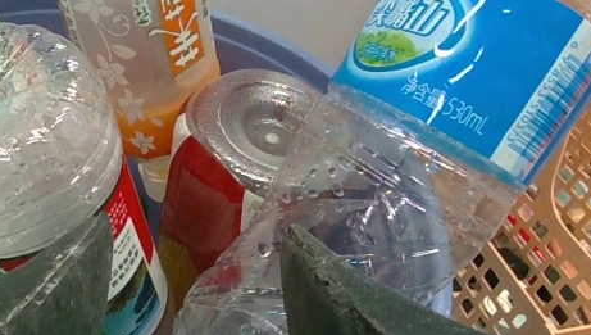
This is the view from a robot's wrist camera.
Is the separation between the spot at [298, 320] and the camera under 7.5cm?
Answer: No.
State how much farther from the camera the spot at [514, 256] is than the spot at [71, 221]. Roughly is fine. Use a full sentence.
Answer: Subtracting the depth of the spot at [71, 221] from that of the spot at [514, 256] gives 41cm.
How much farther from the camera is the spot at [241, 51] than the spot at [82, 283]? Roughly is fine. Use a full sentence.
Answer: The offset in depth of the spot at [241, 51] relative to the spot at [82, 283] is 14cm.
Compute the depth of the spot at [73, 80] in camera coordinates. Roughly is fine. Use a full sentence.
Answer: The distance between the camera and the spot at [73, 80] comes out to 15cm.
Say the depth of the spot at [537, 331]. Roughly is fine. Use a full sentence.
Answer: The spot at [537, 331] appears at a camera distance of 42cm.
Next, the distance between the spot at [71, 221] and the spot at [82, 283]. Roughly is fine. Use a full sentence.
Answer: A straight line from the spot at [71, 221] to the spot at [82, 283] would be 3cm long.
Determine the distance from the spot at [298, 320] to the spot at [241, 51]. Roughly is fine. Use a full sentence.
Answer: The vector from the spot at [298, 320] to the spot at [241, 51] has a length of 16cm.
